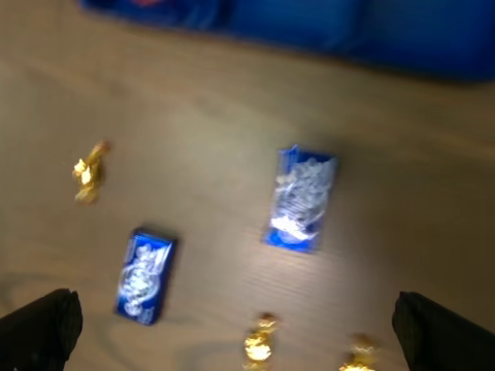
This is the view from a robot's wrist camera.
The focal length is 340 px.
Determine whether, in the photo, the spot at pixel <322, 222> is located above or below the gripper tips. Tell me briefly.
The spot at pixel <322, 222> appears above the gripper tips in the photo.
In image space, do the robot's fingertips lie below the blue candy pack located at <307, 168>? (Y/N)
Y.
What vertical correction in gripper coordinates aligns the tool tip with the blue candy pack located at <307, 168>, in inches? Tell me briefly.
It's 1.3 inches down in the gripper's frame.
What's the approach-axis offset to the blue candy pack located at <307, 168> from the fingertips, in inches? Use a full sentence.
The along-axis distance from the fingertips to the blue candy pack located at <307, 168> works out to 6.2 inches.
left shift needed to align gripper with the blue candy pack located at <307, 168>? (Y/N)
N
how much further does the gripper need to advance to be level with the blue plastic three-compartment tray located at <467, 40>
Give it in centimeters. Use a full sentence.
Along the gripper's pointing direction, the blue plastic three-compartment tray located at <467, 40> lies ahead of the fingertips by 19.3 centimeters.
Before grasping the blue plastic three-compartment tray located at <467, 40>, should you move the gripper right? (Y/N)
Y
